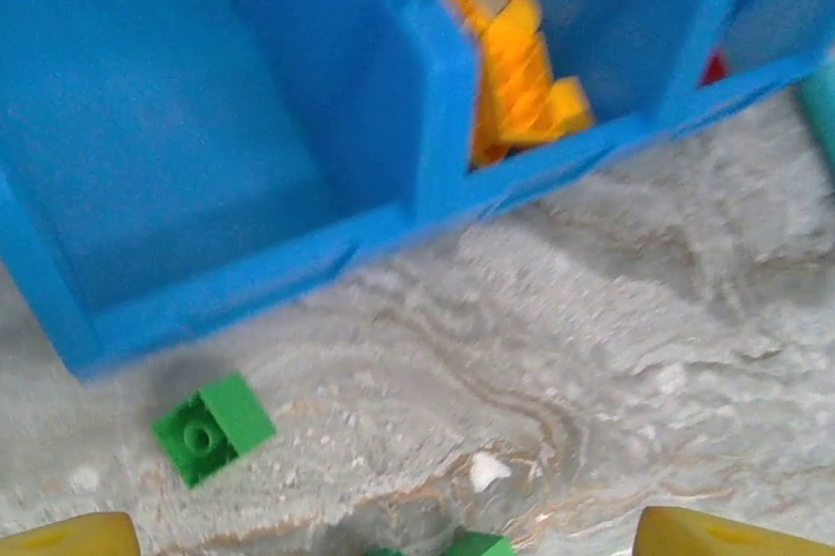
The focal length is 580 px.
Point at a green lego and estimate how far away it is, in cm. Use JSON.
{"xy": [219, 423], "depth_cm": 21.9}
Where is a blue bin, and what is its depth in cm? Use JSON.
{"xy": [178, 151], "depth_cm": 27.2}
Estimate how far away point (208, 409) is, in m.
0.22
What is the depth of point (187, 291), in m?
0.20
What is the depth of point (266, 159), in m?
0.28
